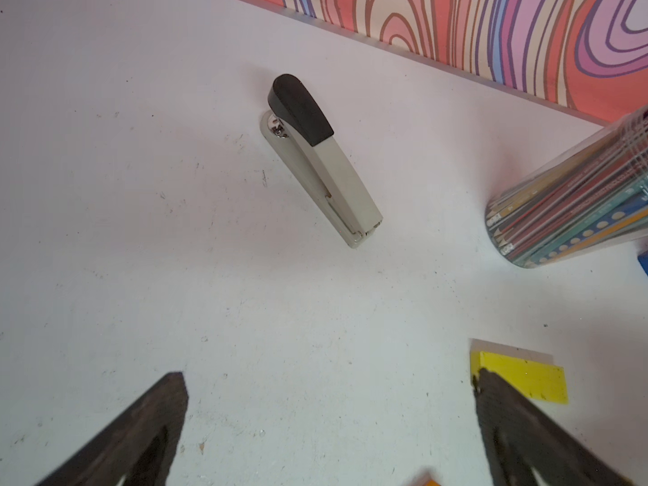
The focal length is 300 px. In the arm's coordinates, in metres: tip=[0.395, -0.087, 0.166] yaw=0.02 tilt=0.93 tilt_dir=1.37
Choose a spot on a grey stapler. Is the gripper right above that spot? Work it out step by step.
Grey stapler: at (295, 125)
Spot straight below the gripper: (273, 376)
Offset right in the picture: about -0.002 m
Offset up in the picture: about 0.174 m
Picture right, in the arm's axes = (cos(yaw), sin(yaw)) = (cos(0.02), sin(0.02)) = (1.000, 0.020)
Picture up, in the arm's axes = (-sin(yaw), cos(yaw)) = (-0.020, 1.000)
Move = offset right * picture right + offset up * picture up = -0.002 * (1.000, 0.020) + 0.174 * (-0.020, 1.000) = (-0.005, 0.174) m
Target = tip + move = (0.395, -0.087) + (-0.005, 0.174) = (0.390, 0.087) m
Distance to move = sqrt((-0.005)^2 + 0.174^2) = 0.174 m
Lined up (within 0.02 m)? 0.174 >= 0.02, so no
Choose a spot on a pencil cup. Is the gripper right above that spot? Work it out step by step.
Pencil cup: at (606, 194)
Spot straight below the gripper: (273, 376)
Offset right in the picture: about 0.221 m
Offset up in the picture: about 0.115 m
Picture right, in the arm's axes = (cos(yaw), sin(yaw)) = (cos(0.02), sin(0.02)) = (1.000, 0.020)
Picture up, in the arm's axes = (-sin(yaw), cos(yaw)) = (-0.020, 1.000)
Move = offset right * picture right + offset up * picture up = 0.221 * (1.000, 0.020) + 0.115 * (-0.020, 1.000) = (0.219, 0.119) m
Target = tip + move = (0.395, -0.087) + (0.219, 0.119) = (0.614, 0.032) m
Distance to move = sqrt(0.219^2 + 0.119^2) = 0.249 m
Lined up (within 0.02 m)? 0.249 >= 0.02, so no
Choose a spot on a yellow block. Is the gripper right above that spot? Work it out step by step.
Yellow block: at (538, 380)
Spot straight below the gripper: (273, 376)
Offset right in the picture: about 0.226 m
Offset up in the picture: about -0.004 m
Picture right, in the arm's axes = (cos(yaw), sin(yaw)) = (cos(0.02), sin(0.02)) = (1.000, 0.020)
Picture up, in the arm's axes = (-sin(yaw), cos(yaw)) = (-0.020, 1.000)
Move = offset right * picture right + offset up * picture up = 0.226 * (1.000, 0.020) + (-0.004) * (-0.020, 1.000) = (0.226, 0.001) m
Target = tip + move = (0.395, -0.087) + (0.226, 0.001) = (0.621, -0.086) m
Distance to move = sqrt(0.226^2 + 0.001^2) = 0.226 m
Lined up (within 0.02 m)? 0.226 >= 0.02, so no
